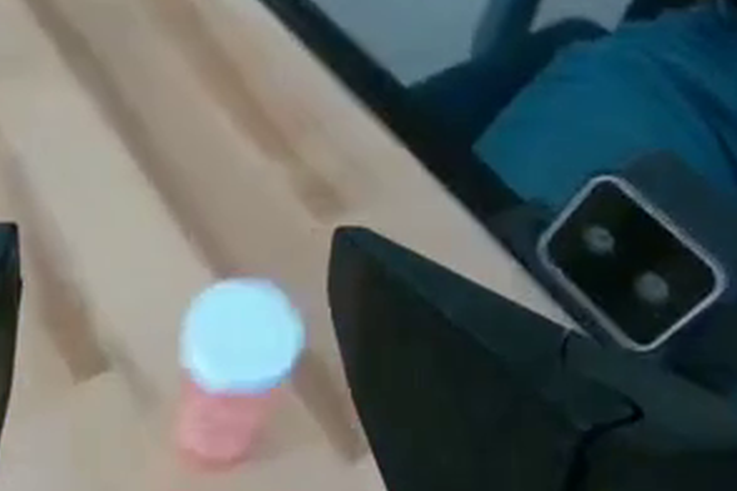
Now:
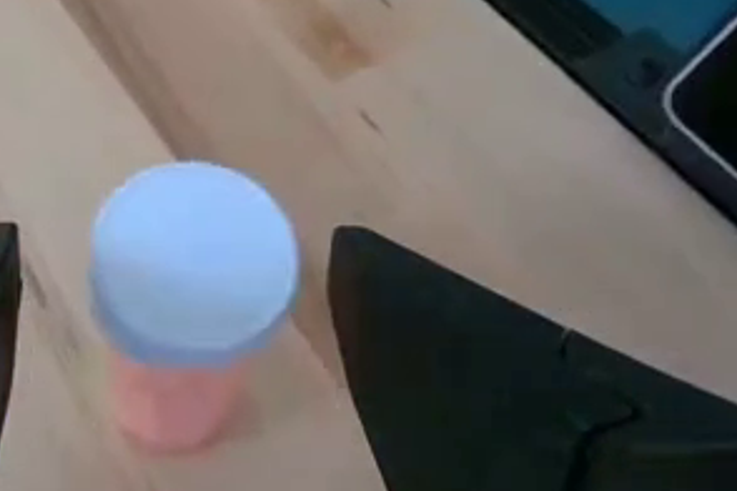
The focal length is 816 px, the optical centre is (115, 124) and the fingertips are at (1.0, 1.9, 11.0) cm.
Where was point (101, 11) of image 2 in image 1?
[163, 169]
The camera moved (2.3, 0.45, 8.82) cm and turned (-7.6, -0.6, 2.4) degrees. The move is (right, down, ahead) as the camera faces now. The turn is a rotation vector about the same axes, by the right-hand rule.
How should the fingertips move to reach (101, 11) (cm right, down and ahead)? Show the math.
Same point in image 1: (163, 169)
Lens distortion: small
Corrected for the turn = (163, 169) rotated by (7.6, 0.6, -2.4) degrees = (171, 58)
Shift in x = 171 − 101 = 70 px
Pixels from centre = 171 − 115 = 56 px
Depth = (focal length × move right − pixels from centre × move ahead) / shift = (816 × 2.3 − 56 × 8.82) / 70 = (1876.8 − 493.92) / 70 = 1382.88 / 70 = 19.8 cm
Right of the camera = (x − centre x) × depth / focal length = (101 − 115) × 19.8 / 816 = -0.3 cm
Down from the camera = (y − centre y) × depth / focal length = (11 − 124) × 19.8 / 816 = -2.7 cm
From the fingertips = (right, down, depth) − fingertips = (-0.3, -2.7, 19.8) − (1.0, 1.9, 11.0) = (-1.3, -4.6, 8.8) cm
Between the fingers? no
